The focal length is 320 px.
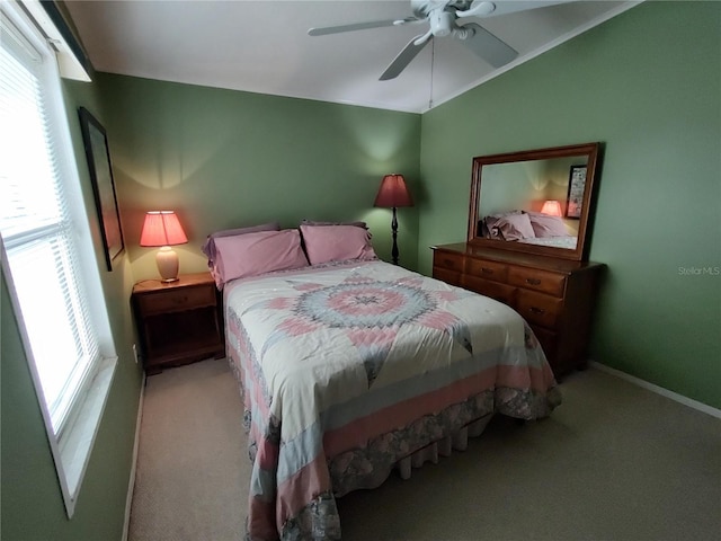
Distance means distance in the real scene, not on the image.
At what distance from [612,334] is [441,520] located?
6.31ft

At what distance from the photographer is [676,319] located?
206cm

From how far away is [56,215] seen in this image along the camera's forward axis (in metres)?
1.31

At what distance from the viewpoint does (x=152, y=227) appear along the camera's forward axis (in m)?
2.42

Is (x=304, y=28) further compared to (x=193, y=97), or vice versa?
(x=193, y=97)

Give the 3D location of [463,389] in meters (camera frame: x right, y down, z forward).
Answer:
(0.50, 0.58, 1.58)

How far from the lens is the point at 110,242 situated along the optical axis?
1.88 metres

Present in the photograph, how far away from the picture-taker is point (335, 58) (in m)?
2.53

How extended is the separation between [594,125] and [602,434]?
2.07 metres

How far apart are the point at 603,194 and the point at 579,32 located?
1.19m

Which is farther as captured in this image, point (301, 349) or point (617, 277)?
point (617, 277)

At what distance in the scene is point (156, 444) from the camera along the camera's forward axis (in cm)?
180

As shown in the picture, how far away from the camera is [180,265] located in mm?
2863

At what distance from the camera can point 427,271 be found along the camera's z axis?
4125 mm

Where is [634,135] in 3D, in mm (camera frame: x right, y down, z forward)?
(1824, -895, 2148)

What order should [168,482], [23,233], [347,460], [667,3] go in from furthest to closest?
[667,3] → [168,482] → [347,460] → [23,233]

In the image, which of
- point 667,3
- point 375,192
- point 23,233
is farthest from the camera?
point 375,192

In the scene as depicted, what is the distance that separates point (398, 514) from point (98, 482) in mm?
1137

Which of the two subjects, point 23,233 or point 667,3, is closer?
point 23,233

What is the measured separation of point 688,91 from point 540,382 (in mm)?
1920

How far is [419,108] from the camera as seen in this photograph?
3742mm

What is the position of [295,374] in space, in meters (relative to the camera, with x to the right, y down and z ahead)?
(-0.24, 0.39, 1.22)

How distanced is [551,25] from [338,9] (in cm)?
153
